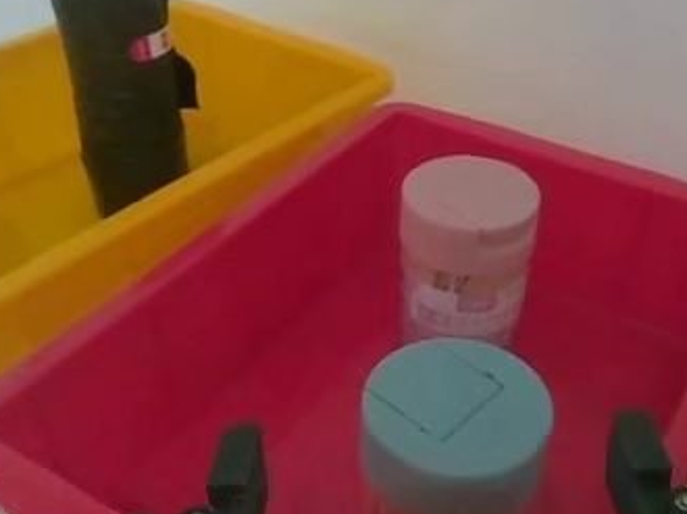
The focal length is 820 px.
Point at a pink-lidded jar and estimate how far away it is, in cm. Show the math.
Pixel: (471, 207)
Edges: (403, 247), (532, 252)
Size in the image = √((532 - 403)² + (252 - 247)²) = 129 px
True size ≈ 4.5 cm
Distance = focal length · true size / size in the image = 820 · 4.5 / 129 = 28.6 cm
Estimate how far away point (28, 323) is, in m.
0.271
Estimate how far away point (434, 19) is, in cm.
44.2
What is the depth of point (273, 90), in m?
0.428
